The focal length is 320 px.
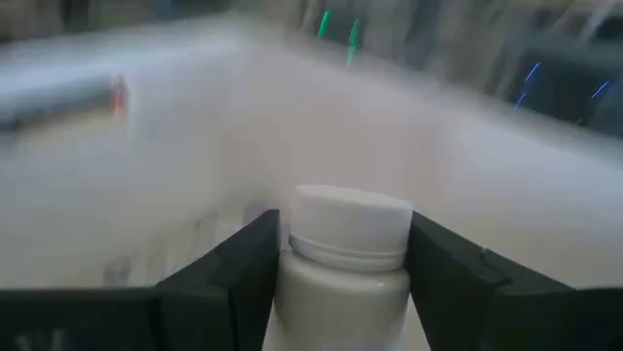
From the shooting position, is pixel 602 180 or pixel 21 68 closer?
pixel 602 180

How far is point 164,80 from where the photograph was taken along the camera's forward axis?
0.807ft

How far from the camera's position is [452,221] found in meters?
0.215

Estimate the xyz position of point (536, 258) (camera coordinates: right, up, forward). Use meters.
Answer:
(0.130, -0.048, 0.179)

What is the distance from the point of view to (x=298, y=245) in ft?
0.294

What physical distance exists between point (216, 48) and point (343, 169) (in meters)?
0.148

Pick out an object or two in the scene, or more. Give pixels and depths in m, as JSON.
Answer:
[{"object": "white capped bottle", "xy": [347, 263], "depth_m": 0.084}]

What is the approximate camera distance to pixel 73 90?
0.702 feet

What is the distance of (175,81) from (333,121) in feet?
0.432

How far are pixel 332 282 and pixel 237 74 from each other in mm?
248

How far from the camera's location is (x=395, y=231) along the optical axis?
0.280 ft

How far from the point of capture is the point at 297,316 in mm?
85

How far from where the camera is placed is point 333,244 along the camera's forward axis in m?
0.084

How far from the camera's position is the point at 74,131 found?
0.223 m

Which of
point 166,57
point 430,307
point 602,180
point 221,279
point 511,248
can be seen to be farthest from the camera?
point 166,57

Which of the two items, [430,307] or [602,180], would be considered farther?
[602,180]

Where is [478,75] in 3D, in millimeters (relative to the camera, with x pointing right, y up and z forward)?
(591, 351, 1104)

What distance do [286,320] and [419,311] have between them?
1.47 inches
